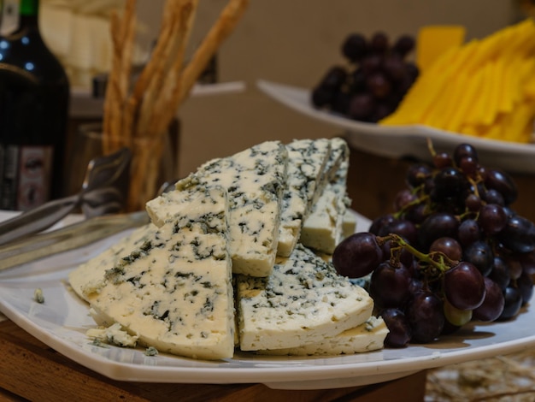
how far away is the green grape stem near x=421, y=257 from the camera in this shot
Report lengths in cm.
About 55.9 centimeters
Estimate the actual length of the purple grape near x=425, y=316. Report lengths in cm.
About 2.5 centimeters
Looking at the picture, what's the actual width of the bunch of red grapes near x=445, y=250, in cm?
About 9.6 centimeters
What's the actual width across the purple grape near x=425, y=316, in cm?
About 1.8 centimeters
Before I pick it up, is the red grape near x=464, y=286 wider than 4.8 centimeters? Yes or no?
No
